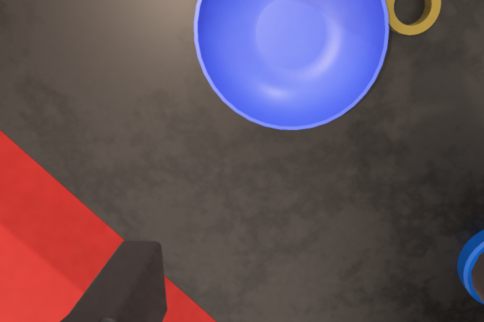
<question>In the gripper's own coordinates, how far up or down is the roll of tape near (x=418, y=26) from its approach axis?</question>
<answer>up 42 millimeters</answer>
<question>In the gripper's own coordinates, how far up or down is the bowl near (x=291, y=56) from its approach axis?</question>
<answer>up 15 millimeters</answer>
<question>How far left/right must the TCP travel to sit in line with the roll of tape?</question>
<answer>right 99 millimeters</answer>
